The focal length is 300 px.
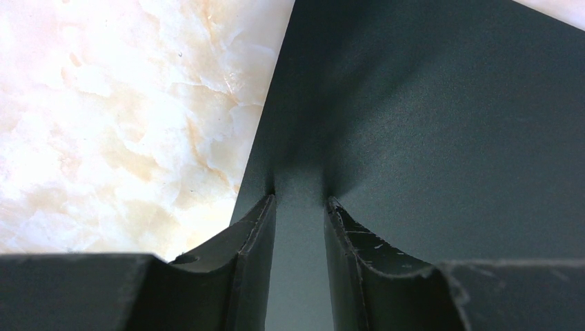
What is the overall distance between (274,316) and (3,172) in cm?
17.2

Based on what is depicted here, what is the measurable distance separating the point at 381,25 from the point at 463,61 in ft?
0.12

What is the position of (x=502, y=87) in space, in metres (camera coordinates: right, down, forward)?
(0.086, -0.033, 0.123)

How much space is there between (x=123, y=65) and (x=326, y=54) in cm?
8.2

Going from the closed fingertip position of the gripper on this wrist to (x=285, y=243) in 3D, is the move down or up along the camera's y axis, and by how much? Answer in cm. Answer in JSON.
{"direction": "down", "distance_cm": 2.5}

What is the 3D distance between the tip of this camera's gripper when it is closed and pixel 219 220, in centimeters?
4.5

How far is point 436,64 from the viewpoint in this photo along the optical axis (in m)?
0.12

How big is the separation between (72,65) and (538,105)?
0.20m

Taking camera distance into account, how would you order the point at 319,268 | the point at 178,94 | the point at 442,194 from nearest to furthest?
the point at 178,94
the point at 442,194
the point at 319,268

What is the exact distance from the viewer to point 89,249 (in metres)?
0.17

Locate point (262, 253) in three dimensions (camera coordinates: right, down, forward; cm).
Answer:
(-1.2, 3.0, 10.1)

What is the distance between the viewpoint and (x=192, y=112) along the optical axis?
0.425 ft

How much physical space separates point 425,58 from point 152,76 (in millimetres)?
111

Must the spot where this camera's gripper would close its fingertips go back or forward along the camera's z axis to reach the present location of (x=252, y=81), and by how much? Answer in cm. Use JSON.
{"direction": "back", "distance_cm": 2.6}

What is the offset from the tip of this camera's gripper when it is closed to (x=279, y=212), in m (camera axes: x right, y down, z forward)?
(-0.010, 0.005, 0.008)

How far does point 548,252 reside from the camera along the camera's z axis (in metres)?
0.17

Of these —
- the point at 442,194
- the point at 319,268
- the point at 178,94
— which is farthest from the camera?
the point at 319,268

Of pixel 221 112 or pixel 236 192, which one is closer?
pixel 221 112

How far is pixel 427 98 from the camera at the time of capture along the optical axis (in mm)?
126

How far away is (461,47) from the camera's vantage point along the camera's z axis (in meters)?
0.12

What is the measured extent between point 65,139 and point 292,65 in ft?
0.36

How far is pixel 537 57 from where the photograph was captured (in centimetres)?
11.7

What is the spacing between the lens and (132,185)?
149mm

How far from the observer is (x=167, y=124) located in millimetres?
132

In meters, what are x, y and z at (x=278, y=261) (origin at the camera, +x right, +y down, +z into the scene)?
(-0.011, 0.056, 0.176)

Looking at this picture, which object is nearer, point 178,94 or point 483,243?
point 178,94
